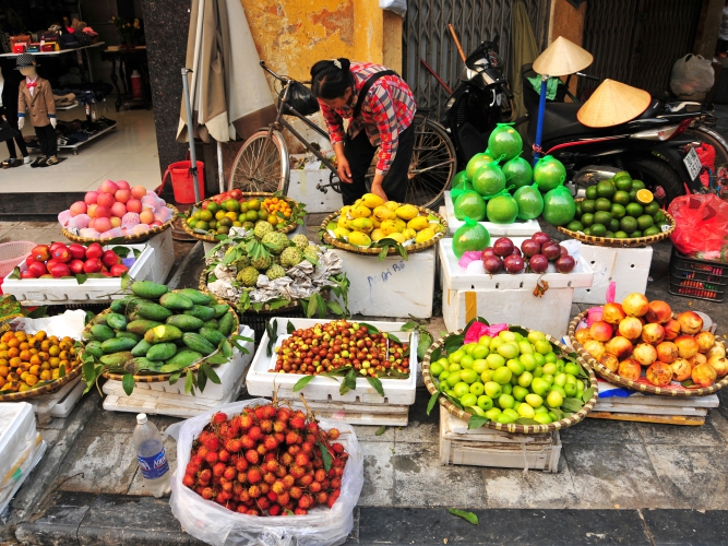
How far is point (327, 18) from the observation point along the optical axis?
18.9ft

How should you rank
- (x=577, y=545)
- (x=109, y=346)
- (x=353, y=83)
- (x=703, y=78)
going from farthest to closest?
(x=703, y=78) → (x=353, y=83) → (x=109, y=346) → (x=577, y=545)

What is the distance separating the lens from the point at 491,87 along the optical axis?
5.74 meters

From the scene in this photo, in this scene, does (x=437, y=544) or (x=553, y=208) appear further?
(x=553, y=208)

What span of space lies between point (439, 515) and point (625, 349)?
4.47 feet

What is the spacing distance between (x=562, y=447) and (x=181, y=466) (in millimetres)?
1918

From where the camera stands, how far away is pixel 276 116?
5984 mm

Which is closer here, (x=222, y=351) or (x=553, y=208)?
(x=222, y=351)

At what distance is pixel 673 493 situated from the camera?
295 centimetres

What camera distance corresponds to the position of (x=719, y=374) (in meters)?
3.25

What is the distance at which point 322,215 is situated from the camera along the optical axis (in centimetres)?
616

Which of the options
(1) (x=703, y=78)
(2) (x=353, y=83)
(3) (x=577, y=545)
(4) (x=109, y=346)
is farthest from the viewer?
(1) (x=703, y=78)

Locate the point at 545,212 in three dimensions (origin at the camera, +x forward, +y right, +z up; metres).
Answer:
(4.46, 1.30, 0.44)

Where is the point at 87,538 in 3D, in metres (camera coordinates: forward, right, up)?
(2.75, -1.26, -1.21)

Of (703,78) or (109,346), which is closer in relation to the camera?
(109,346)

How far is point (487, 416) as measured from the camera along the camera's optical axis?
9.49ft

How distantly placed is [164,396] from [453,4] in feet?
15.9

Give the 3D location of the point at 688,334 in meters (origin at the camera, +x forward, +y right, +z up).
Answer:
(3.44, 1.78, -0.34)

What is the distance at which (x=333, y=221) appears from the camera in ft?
14.7

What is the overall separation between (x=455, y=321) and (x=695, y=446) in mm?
1416

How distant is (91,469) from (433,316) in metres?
2.38

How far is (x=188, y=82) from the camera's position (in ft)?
18.4

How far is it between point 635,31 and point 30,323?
9112mm
